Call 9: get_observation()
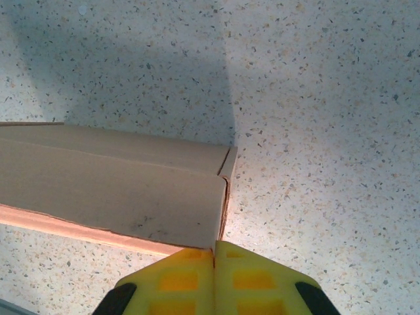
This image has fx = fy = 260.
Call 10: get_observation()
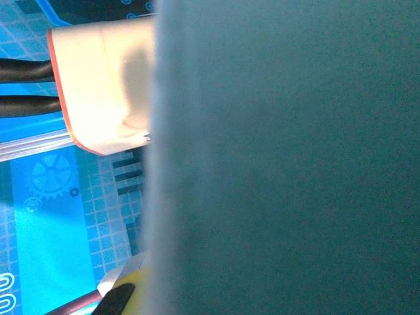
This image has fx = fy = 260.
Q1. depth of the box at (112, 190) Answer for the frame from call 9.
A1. 10.4 centimetres

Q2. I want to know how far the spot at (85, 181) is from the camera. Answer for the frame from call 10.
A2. 77.3 centimetres

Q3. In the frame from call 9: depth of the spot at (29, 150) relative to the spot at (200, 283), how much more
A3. 5.9 centimetres

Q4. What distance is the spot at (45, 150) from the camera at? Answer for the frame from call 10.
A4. 78.0 centimetres

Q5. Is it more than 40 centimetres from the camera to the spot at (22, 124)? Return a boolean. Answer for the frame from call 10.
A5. true

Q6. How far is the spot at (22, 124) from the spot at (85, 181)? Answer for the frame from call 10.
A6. 22.6 centimetres

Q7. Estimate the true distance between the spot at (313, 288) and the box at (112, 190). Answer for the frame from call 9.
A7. 8.0 centimetres

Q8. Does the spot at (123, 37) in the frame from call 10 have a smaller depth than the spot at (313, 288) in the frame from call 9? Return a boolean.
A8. false

